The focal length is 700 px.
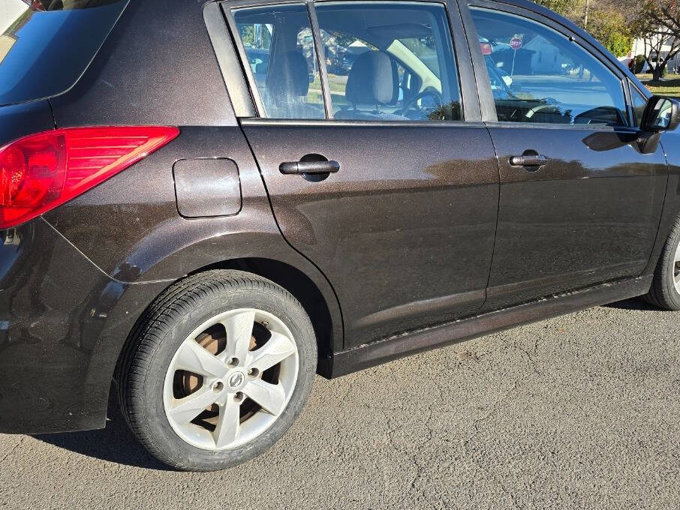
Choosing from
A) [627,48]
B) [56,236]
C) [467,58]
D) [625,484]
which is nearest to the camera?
[56,236]

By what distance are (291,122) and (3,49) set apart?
120 cm

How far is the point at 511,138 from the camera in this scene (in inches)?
121

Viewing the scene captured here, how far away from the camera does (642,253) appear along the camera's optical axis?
3.77 metres

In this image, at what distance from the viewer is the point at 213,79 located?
7.91 feet

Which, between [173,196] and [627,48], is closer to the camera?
[173,196]

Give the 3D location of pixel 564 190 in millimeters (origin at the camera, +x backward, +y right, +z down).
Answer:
(-3237, 1021, -297)

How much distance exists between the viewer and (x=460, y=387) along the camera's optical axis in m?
3.29

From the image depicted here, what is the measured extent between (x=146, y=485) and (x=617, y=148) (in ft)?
8.67

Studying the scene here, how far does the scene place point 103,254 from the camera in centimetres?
218

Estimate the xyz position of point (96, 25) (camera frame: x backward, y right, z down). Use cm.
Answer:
(-237, -83, -78)

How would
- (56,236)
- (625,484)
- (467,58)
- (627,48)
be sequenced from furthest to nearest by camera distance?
(627,48) → (467,58) → (625,484) → (56,236)

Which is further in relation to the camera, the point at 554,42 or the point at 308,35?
the point at 554,42

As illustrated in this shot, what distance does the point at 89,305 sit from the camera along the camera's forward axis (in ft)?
7.17

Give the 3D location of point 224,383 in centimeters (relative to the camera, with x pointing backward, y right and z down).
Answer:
(-249, -41, 46)

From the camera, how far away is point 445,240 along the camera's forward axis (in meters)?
2.91

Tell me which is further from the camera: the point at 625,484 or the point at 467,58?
the point at 467,58

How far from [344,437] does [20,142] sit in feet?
5.37

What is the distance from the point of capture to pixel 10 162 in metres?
2.11

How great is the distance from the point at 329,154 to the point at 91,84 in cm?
85

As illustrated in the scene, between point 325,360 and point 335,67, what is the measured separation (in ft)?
3.85

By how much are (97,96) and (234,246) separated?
65cm

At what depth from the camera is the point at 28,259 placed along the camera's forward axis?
2102mm
